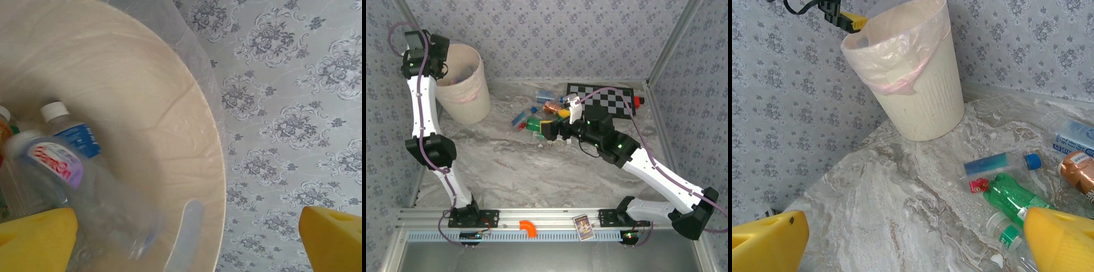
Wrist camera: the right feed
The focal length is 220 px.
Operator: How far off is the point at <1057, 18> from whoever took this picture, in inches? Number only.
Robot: 18.6
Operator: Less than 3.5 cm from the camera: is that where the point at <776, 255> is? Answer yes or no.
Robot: No.
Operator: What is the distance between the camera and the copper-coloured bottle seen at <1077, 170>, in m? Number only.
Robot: 0.365
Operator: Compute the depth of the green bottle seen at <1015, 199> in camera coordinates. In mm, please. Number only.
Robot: 364
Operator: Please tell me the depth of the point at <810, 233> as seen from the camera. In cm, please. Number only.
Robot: 54.4
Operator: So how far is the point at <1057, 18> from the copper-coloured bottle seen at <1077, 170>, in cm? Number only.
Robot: 33.2
